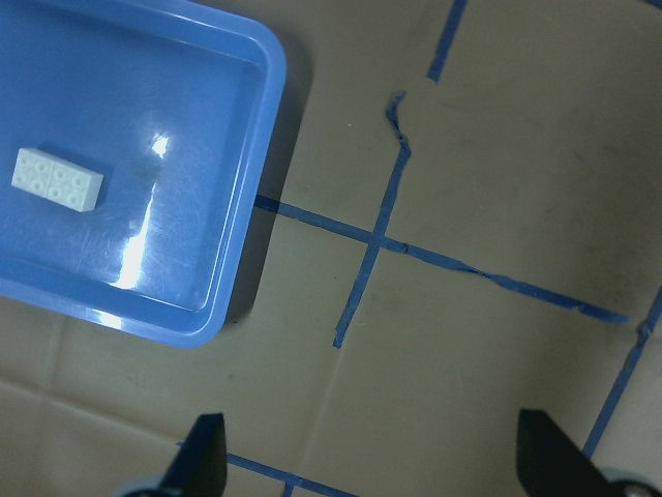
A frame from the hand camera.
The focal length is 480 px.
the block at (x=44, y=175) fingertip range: 14.3 inches
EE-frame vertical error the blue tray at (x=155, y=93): up: 6.2 inches
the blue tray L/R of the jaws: left
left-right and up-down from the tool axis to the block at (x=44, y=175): left: 9.9 inches, then up: 3.6 inches
